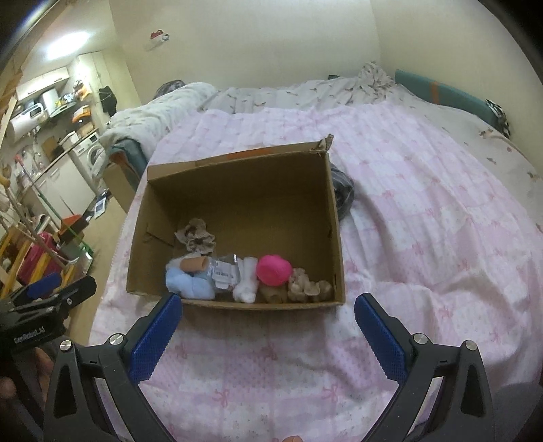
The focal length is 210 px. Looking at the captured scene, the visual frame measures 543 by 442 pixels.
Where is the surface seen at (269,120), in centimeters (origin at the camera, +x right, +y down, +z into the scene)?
(0.1, -44.4, 72.3)

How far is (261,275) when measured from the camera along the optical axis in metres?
0.279

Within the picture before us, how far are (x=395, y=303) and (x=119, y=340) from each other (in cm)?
27.5

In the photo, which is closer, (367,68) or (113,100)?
(367,68)

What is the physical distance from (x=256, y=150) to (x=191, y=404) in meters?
0.469

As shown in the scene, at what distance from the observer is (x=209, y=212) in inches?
14.43

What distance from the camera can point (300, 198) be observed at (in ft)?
1.100

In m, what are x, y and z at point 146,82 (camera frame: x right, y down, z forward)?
(-1.060, -1.308, 1.189)

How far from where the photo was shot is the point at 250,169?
0.276 meters

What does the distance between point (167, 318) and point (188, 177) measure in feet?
0.821

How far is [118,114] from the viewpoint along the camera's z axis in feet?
2.143

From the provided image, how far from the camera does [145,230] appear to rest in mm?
285

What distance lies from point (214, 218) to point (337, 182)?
0.725 feet

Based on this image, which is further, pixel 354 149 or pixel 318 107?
pixel 318 107

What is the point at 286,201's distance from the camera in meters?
0.339

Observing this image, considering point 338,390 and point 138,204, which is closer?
point 338,390

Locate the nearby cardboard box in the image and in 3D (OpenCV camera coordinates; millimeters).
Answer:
[237, 190], at (-52, -73, 329)

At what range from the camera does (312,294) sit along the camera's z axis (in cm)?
24.8
